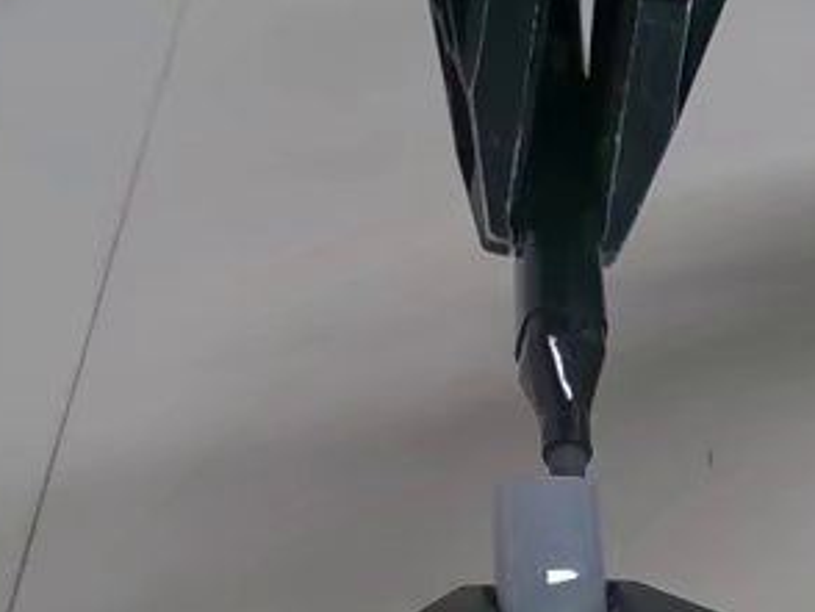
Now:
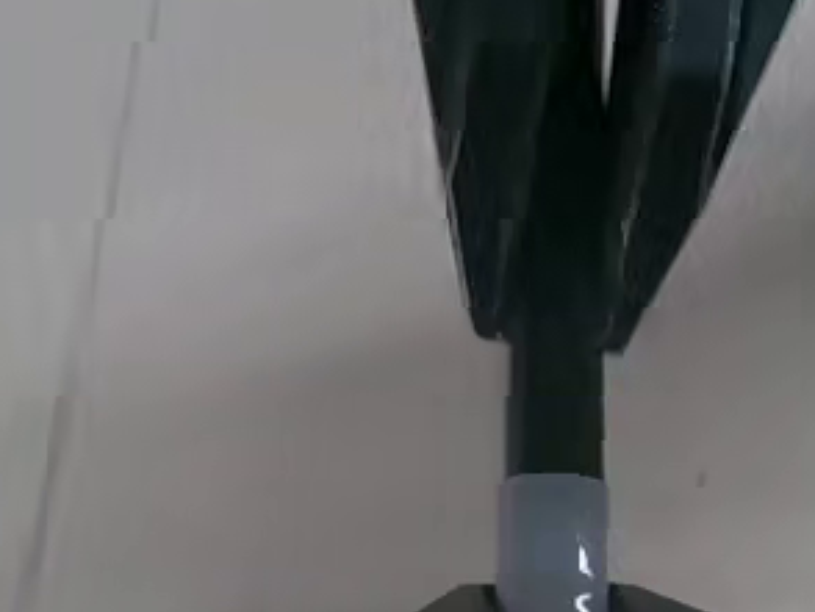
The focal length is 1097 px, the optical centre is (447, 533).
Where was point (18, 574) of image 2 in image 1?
out of view
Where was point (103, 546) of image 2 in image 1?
[76, 575]
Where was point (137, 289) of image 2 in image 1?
[119, 376]
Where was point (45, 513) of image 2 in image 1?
[26, 548]
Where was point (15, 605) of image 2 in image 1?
out of view
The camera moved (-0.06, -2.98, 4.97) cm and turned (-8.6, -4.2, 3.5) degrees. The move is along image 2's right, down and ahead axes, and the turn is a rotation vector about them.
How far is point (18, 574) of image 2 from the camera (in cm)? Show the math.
Same point in image 1: out of view, so can't triangulate
Depth ≈ 24.2 cm
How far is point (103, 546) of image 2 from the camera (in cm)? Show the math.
Same point in image 1: (76, 575)
Lens distortion: small
With the camera's turn undone = (76, 575) rotated by (8.6, 4.2, -3.5) degrees = (161, 431)
Disparity in y = 431 − 546 = -115 px
Pixels from centre = 431 − 533 = -102 px
Depth = (focal length × move down − pixels from centre × move ahead) ÷ disparity = (1097 × (-2.98) − (-102) × 4.97) ÷ (-115) = (-3269.06 − (-506.94)) ÷ (-115) = -2762.12 ÷ (-115) = 24.0 cm
